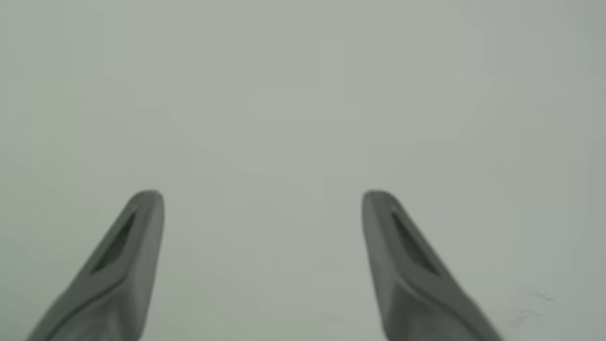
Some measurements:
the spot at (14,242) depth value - 539 millimeters.
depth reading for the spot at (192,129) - 527 millimeters.
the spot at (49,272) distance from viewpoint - 546 millimeters.
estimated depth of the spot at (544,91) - 540 millimeters.
